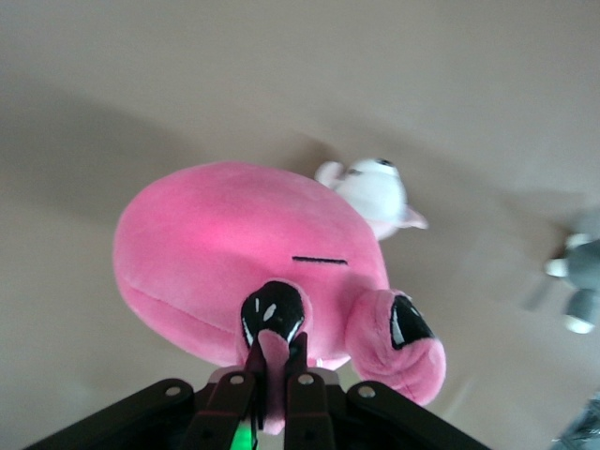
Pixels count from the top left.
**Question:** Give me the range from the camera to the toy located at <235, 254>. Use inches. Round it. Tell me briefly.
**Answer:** Close to 7 inches.

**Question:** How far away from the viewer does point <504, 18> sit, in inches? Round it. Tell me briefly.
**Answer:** 23 inches from the camera.

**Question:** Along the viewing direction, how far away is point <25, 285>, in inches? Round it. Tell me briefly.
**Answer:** Its depth is about 21 inches.

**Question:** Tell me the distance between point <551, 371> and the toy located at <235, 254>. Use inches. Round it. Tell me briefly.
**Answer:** I'd say 46 inches.

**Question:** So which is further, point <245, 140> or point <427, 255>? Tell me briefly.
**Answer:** I'd go with point <427, 255>.

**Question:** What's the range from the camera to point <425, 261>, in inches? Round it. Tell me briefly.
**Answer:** Roughly 29 inches.

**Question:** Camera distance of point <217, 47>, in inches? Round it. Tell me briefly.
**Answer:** Roughly 19 inches.

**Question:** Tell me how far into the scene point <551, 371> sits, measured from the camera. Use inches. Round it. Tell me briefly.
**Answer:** Its depth is about 40 inches.

